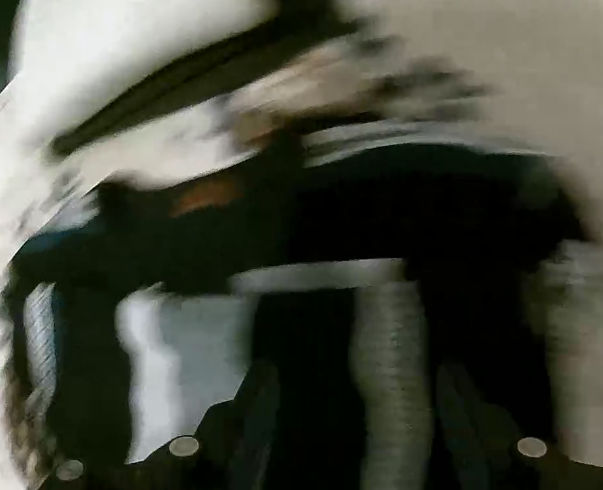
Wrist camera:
[INFO] the point at (17, 196) distance from lens: 358 mm.
[INFO] the point at (249, 169) range from camera: 252 mm.
[INFO] straight-line distance the point at (259, 49) to the point at (9, 190): 331 mm.
[INFO] camera range to the point at (296, 26): 245 mm.
[INFO] line length the point at (296, 26) to the point at (249, 169): 105 mm.
[INFO] the point at (9, 190) depth from viewpoint: 366 mm.
[INFO] distance from camera to the point at (509, 111): 188 mm.
